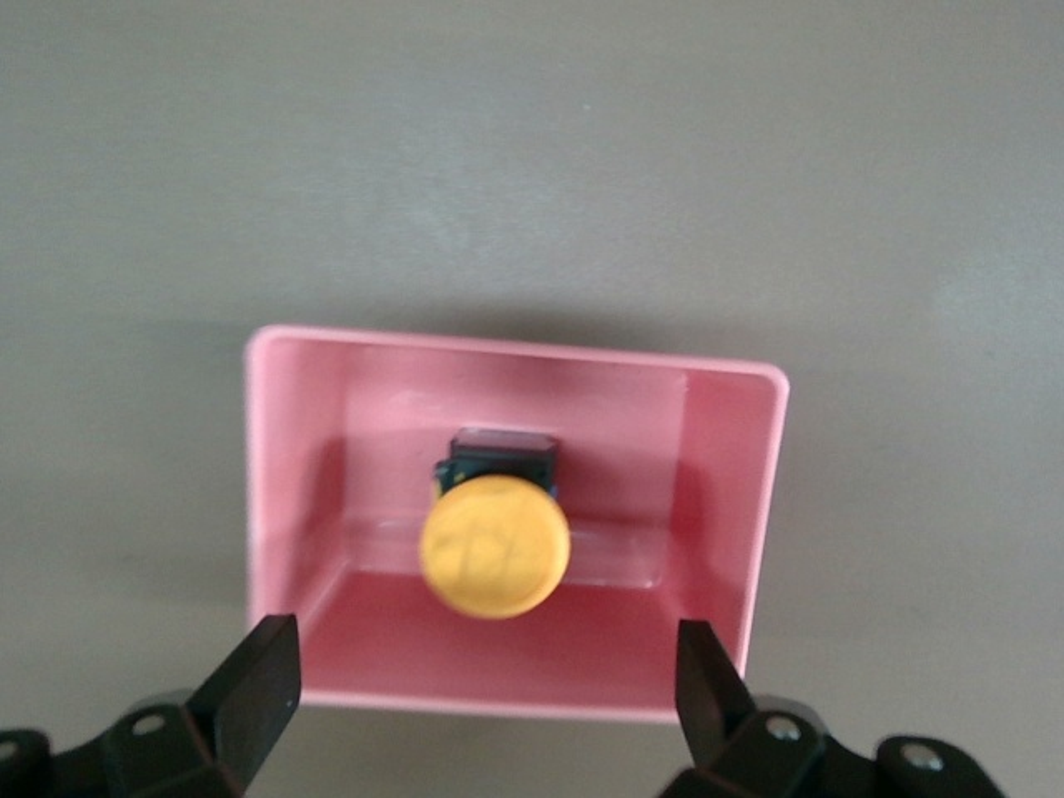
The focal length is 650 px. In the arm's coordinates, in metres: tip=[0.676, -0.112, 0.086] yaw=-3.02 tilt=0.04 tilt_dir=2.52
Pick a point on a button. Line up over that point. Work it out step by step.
Button: pixel (494, 549)
Going straight down, the gripper lands at: (494, 621)
Gap right in the image ≈ 0.000 m
Gap up in the image ≈ 0.020 m
Image right, in the arm's axes = (cos(yaw), sin(yaw)) = (cos(-3.02), sin(-3.02)) = (-0.993, -0.121)
Image up, in the arm's axes = (-sin(yaw), cos(yaw)) = (0.121, -0.993)
Move = gap right × image right + gap up × image up = 0.000 × (-0.993, -0.121) + 0.020 × (0.121, -0.993) = (0.002, -0.020) m
Goal = tip + move = (0.676, -0.112) + (0.002, -0.020) = (0.678, -0.132) m
Distance to move = √(0.002² + (-0.020)²) = 0.02010 m
Lined up before moving (within 0.02 m)? 0.02010 ≥ 0.02, so no
